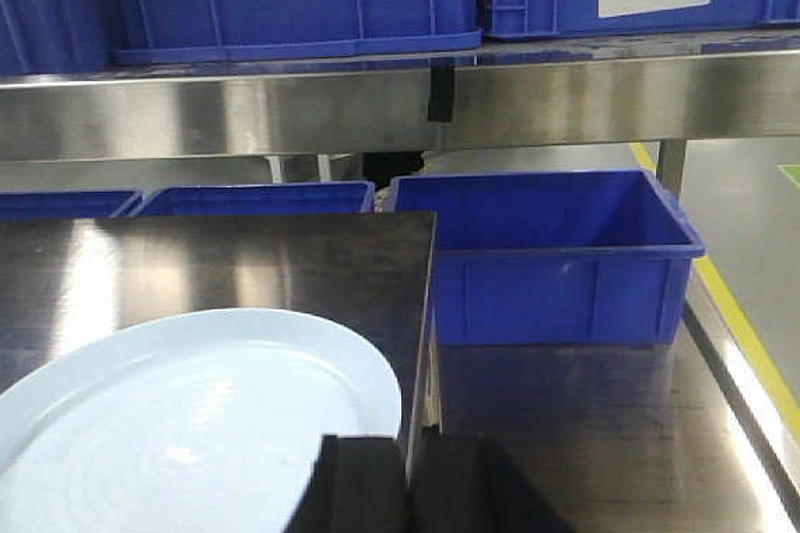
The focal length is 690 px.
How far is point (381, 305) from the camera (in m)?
0.41
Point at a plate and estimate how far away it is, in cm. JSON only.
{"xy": [136, 476], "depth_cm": 29.8}
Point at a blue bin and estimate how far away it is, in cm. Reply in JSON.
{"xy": [176, 21], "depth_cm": 65.8}
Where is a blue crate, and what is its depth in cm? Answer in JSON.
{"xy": [553, 256], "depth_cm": 104.0}
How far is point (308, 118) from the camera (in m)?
0.51
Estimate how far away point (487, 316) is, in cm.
110.4
